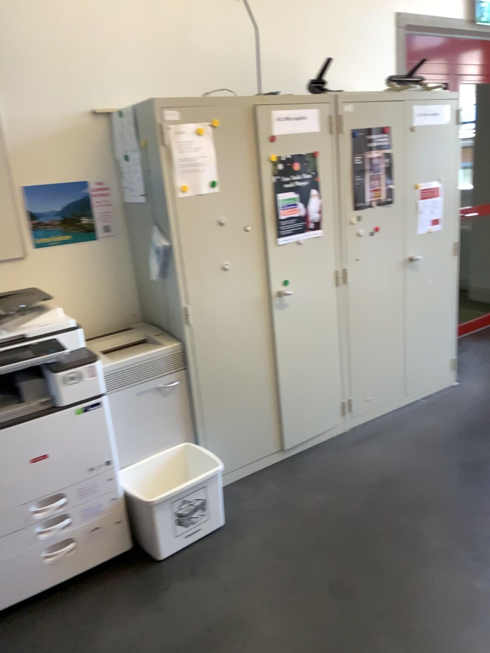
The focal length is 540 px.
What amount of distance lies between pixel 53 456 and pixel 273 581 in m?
0.99

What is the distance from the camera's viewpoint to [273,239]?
2.69 metres

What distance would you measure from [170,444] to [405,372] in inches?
65.3

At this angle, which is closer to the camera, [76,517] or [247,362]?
[76,517]

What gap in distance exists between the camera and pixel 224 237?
2.56 m

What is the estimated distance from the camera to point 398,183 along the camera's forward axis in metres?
3.12

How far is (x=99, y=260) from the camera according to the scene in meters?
2.77

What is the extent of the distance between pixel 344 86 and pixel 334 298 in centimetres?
142

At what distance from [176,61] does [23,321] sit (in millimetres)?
1583

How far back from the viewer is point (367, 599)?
201 centimetres

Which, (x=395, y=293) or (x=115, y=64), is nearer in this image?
(x=115, y=64)

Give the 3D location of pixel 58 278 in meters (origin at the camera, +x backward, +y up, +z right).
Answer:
(-2.67, 0.20, -0.92)

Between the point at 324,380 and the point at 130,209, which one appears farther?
the point at 324,380

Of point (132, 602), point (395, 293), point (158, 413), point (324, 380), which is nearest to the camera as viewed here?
point (132, 602)

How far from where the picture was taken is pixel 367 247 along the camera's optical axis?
3088mm

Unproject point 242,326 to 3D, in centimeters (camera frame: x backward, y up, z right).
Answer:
(-272, -4, -1)

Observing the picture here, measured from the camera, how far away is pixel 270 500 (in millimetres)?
2676

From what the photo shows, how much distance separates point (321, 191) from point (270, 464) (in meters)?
1.49

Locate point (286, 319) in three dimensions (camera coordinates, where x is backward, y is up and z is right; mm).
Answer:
(-2840, 2, 221)

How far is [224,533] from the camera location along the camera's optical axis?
2.46 metres

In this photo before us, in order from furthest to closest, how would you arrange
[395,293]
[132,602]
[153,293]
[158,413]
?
[395,293] → [153,293] → [158,413] → [132,602]

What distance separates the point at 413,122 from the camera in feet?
10.2

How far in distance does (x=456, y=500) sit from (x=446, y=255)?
1.59m
